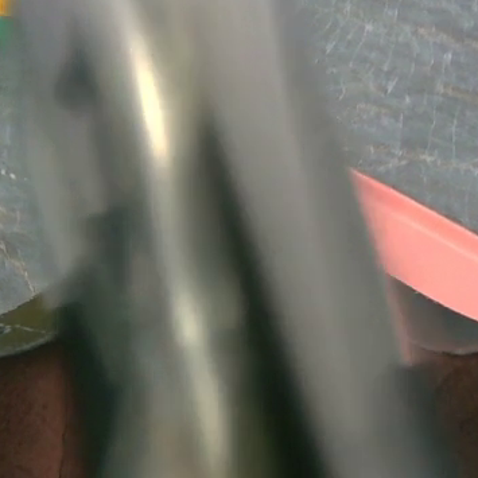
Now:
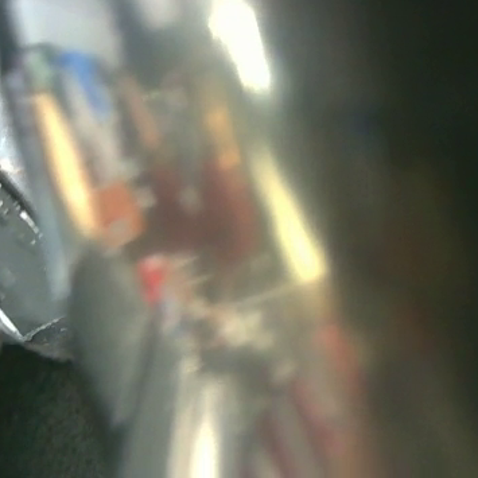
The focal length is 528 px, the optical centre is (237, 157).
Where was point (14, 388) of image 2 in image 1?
on the gripper
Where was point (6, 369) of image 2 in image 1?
on the gripper
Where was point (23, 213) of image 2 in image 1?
out of view
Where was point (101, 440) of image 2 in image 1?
on the gripper
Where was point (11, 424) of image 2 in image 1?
on the gripper
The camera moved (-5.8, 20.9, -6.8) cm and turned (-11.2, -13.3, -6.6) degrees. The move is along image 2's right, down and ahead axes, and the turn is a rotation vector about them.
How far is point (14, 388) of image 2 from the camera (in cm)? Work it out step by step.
In image 1: it moves with the camera, so can't triangulate
Depth by eye ≈ 3.4 cm
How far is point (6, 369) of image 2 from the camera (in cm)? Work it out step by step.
In image 1: it moves with the camera, so can't triangulate
Depth by eye ≈ 3.3 cm
